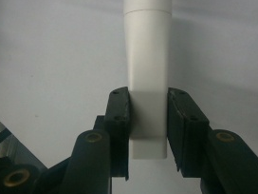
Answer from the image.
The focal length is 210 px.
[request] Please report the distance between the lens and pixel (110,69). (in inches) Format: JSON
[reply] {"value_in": 6.2}
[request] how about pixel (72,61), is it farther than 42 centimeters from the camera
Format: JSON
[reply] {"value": false}
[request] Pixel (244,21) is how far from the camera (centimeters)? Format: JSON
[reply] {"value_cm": 10.7}
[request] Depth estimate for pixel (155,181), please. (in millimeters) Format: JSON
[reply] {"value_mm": 136}
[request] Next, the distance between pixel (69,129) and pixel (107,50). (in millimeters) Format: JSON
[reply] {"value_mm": 77}
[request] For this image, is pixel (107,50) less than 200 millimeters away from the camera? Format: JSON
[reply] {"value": true}
